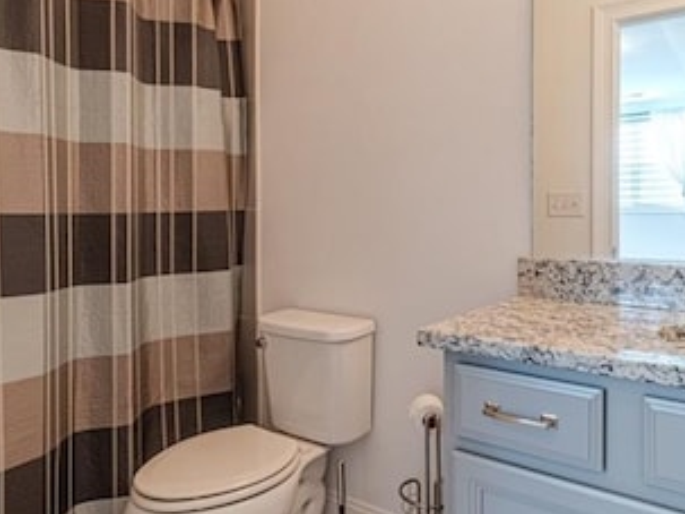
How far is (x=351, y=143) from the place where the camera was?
66.8 inches

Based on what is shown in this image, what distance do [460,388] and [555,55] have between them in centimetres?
83

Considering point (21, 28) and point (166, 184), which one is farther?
point (166, 184)

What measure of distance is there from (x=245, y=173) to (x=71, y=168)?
1.96 ft

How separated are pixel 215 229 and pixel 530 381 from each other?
1.19m

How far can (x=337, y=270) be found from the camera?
176 cm

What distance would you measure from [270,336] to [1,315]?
0.70m

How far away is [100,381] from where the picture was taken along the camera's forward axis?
1578mm

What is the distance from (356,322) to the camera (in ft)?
5.48

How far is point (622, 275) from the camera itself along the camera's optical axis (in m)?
1.29

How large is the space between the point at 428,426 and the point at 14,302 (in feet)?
3.42

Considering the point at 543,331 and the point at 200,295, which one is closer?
the point at 543,331

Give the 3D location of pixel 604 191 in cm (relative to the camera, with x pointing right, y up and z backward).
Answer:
(60, 16, -133)

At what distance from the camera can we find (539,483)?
954 millimetres

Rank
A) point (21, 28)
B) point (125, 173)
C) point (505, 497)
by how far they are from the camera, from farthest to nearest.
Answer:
point (125, 173) → point (21, 28) → point (505, 497)

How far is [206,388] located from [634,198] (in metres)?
1.33

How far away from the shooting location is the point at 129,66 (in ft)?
5.19

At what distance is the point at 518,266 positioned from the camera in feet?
4.64

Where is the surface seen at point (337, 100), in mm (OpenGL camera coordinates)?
(-15, 474, -1712)

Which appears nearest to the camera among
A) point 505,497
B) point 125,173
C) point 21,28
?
point 505,497

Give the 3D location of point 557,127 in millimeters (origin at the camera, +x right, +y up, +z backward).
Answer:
(507, 309, -1358)

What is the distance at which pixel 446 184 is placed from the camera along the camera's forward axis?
1532mm

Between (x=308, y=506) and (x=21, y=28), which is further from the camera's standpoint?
(x=308, y=506)
